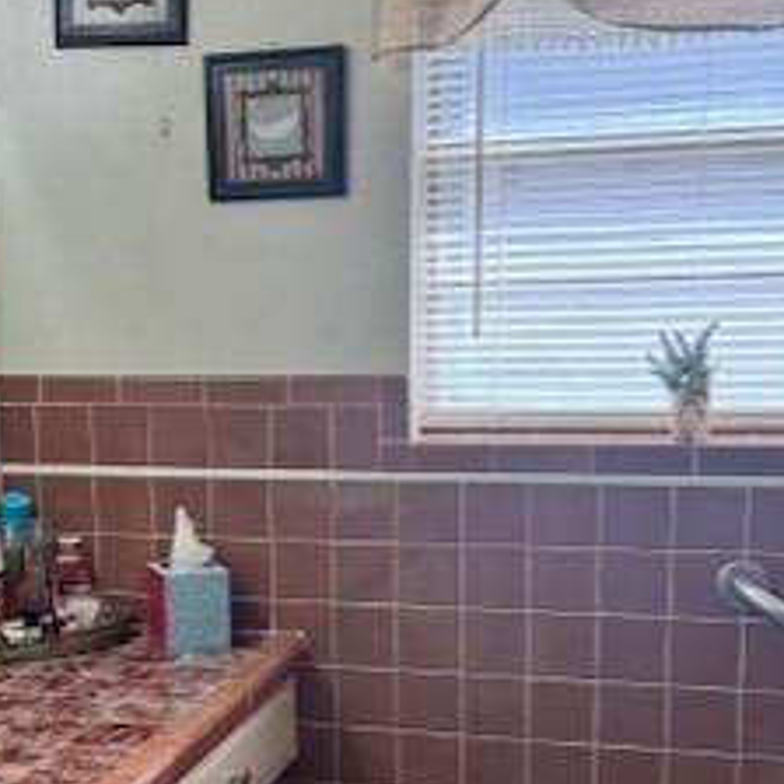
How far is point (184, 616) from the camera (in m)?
2.551
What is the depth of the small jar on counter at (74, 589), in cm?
269.0
